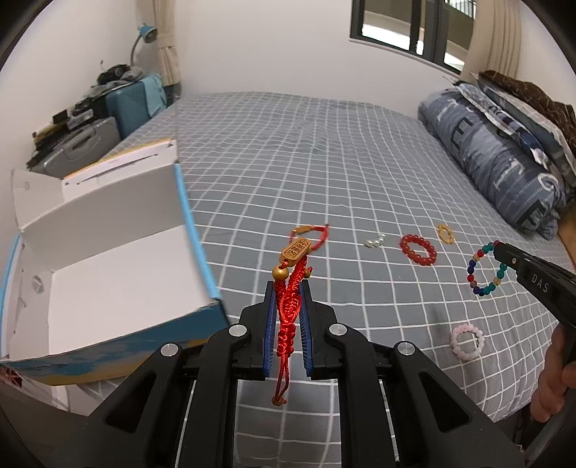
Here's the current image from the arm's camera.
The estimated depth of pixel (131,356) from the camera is 0.149 m.
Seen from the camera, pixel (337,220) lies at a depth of 0.404 m.
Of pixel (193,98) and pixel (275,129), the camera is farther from pixel (193,98).
